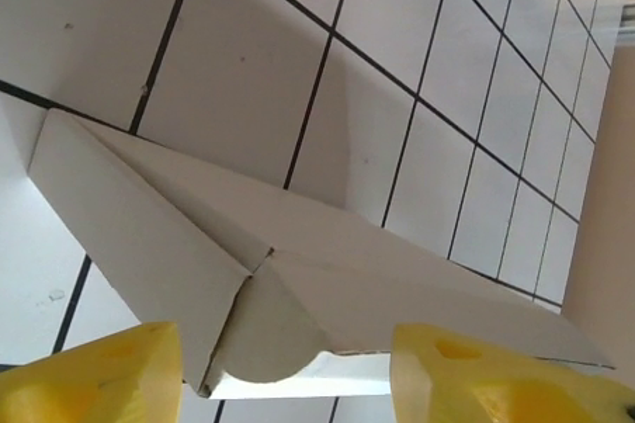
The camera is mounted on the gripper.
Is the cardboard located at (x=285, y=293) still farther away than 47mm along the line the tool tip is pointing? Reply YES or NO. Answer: NO
